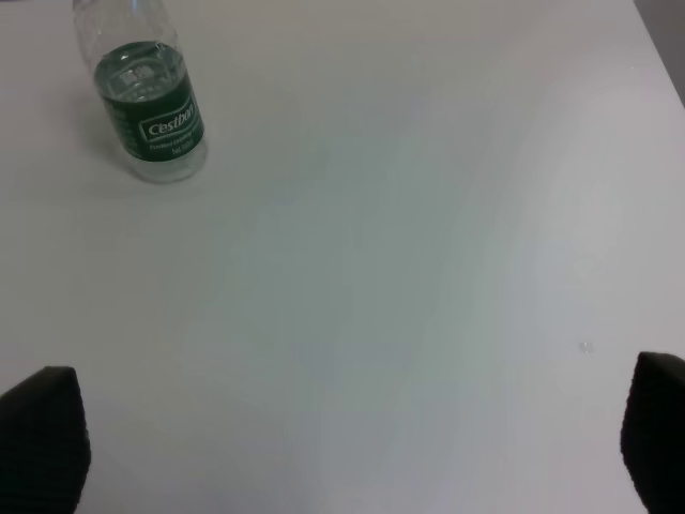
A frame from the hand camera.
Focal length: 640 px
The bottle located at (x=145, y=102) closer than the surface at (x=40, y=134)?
yes

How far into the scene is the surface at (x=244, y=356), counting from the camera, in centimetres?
38.8 cm

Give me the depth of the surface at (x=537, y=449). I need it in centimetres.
35.3 cm

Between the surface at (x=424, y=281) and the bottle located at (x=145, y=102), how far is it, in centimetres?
21.0 cm

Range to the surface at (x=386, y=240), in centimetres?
44.0 cm

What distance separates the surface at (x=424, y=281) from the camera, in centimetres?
42.0 cm

